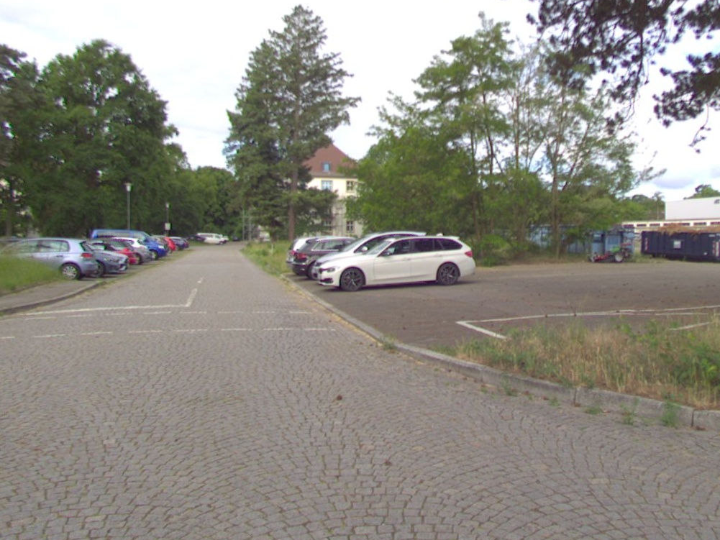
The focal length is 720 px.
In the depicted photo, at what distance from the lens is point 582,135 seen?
107 ft

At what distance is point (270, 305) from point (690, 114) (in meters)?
10.3

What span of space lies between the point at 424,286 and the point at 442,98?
1274 cm

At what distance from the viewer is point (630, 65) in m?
14.3

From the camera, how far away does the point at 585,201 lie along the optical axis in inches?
1222

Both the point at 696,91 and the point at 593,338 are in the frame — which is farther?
the point at 696,91

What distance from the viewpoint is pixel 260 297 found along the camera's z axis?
1821 centimetres

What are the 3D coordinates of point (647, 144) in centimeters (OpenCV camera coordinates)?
(1322, -557, 3174)

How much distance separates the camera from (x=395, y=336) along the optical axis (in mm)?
10543

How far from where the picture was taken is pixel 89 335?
10.9 m

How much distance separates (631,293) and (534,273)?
8095mm

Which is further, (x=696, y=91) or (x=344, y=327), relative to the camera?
(x=696, y=91)

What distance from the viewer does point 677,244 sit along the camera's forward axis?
126 ft

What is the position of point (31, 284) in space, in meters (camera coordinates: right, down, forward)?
(-9.22, 0.36, 21.09)

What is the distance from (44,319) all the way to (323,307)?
562 cm

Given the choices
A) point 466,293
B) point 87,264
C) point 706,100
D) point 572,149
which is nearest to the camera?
point 706,100

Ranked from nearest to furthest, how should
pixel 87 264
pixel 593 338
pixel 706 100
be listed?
pixel 593 338, pixel 706 100, pixel 87 264

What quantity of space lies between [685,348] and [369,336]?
16.0ft

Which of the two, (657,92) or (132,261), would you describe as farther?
(132,261)

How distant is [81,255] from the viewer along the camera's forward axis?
1004 inches

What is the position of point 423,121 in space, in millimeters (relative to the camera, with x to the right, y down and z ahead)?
(2557, -5742, 28270)

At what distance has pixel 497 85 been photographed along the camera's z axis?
28.6m

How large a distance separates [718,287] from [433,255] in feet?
24.8
